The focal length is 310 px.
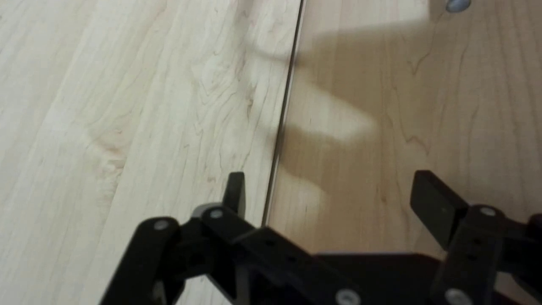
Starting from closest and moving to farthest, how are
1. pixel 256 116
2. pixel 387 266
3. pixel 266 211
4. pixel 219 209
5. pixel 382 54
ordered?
pixel 387 266 < pixel 219 209 < pixel 266 211 < pixel 256 116 < pixel 382 54

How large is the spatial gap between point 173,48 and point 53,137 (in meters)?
0.156

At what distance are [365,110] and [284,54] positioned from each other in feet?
0.378

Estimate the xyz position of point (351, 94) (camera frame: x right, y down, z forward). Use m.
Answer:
(0.089, -0.067, 0.353)

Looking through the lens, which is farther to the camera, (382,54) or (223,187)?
(382,54)

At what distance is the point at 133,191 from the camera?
0.302m

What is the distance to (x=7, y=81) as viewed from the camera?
32.9cm

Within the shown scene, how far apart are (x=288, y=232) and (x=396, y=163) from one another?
0.446ft

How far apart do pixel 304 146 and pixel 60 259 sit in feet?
0.820

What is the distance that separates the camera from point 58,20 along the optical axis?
35.8cm

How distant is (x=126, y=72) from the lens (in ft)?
1.126

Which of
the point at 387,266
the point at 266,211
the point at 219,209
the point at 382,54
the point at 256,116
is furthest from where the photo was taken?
the point at 382,54

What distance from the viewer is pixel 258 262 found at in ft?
0.280

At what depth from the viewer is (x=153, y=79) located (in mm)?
343

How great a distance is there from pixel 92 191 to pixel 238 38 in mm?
229

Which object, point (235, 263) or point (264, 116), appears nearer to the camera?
point (235, 263)

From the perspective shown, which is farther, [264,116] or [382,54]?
[382,54]

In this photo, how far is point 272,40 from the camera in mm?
373

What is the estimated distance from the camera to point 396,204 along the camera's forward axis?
314 mm

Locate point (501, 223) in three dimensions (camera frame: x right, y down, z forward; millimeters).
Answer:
(81, 25, 110)

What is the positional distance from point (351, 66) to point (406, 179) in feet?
0.472

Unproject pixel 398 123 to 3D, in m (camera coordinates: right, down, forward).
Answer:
(0.138, -0.033, 0.343)

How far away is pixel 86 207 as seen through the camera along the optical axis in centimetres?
29.3
